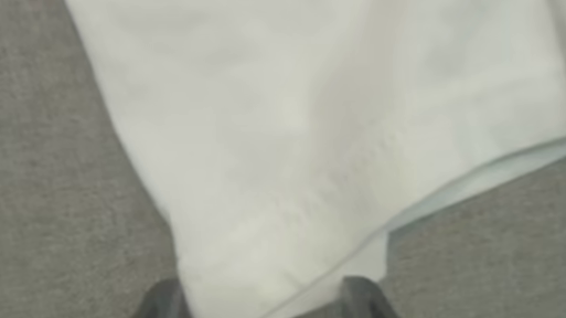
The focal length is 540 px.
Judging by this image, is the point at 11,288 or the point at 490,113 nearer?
the point at 11,288

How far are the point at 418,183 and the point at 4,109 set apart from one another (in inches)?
3.20

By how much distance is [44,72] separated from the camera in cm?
10.6

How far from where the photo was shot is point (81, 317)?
9.7 centimetres

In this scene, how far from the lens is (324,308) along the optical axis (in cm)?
10.7

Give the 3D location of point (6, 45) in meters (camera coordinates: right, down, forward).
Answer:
(-0.052, -0.021, 0.105)

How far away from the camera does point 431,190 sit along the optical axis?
0.369 feet

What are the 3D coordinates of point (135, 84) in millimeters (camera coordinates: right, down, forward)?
(-28, -14, 106)

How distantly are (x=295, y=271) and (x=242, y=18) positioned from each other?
0.051 meters

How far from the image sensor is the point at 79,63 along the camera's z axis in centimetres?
10.7

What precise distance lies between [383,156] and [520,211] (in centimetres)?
3.4

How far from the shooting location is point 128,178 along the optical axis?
0.105 meters

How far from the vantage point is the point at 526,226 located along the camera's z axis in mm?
118

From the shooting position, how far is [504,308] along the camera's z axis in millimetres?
115

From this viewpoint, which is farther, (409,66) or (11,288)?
(409,66)

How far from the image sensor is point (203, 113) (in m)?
0.108

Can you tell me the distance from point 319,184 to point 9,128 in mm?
60

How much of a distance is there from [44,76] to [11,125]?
0.011 m

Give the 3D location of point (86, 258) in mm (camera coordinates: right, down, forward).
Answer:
(-37, 19, 100)

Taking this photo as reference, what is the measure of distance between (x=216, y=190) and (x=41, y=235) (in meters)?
0.034
